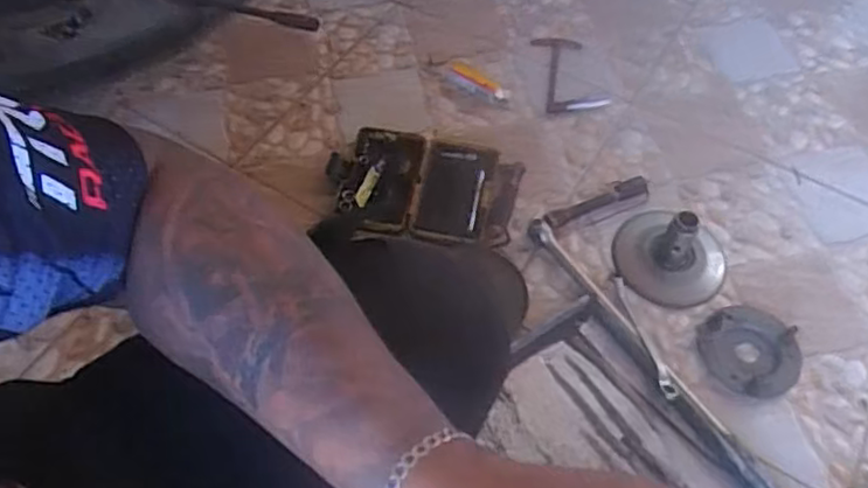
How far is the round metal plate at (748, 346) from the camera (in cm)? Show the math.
Opposite edges: (698, 351), (801, 352)
True size across the line of sight ≈ 11.7 cm
Apparent size = √((801 − 698)² + (352 − 351)²) = 103 px
Focal length ≈ 760 px
Distance = focal length × true size / apparent size = 760 × 11.7 / 103 = 86.3 cm
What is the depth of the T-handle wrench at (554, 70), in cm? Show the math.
Opposite edges: (563, 37), (580, 113)
True size across the line of sight ≈ 11.5 cm
Apparent size = √((580 − 563)² + (113 − 37)²) = 78 px
Distance = focal length × true size / apparent size = 760 × 11.5 / 78 = 112.1 cm
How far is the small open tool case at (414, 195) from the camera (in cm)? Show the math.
Opposite edges: (325, 171), (516, 200)
True size across the line of sight ≈ 25.0 cm
Apparent size = √((516 − 325)² + (200 − 171)²) = 193 px
Distance = focal length × true size / apparent size = 760 × 25.0 / 193 = 98.4 cm
